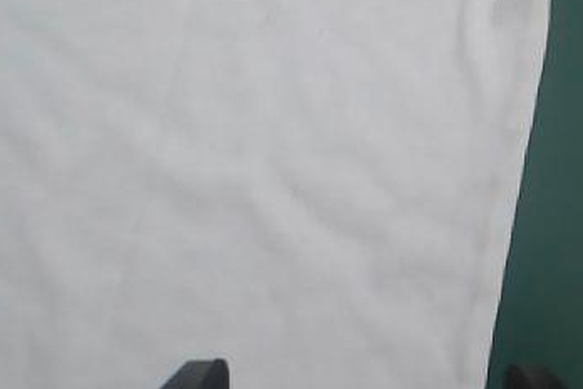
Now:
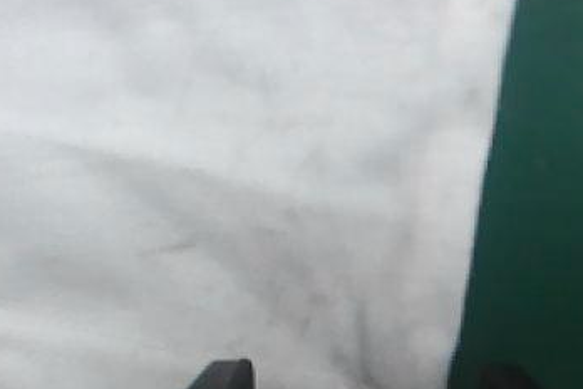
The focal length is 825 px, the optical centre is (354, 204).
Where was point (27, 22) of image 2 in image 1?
out of view
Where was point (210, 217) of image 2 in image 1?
out of view
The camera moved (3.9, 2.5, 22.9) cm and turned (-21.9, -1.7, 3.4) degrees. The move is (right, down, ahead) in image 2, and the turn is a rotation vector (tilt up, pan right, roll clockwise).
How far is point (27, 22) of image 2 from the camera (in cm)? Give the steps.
Same point in image 1: out of view, so can't triangulate
Depth ~ 13.6 cm
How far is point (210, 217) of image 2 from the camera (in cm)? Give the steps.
Same point in image 1: out of view, so can't triangulate
Depth ~ 13.8 cm
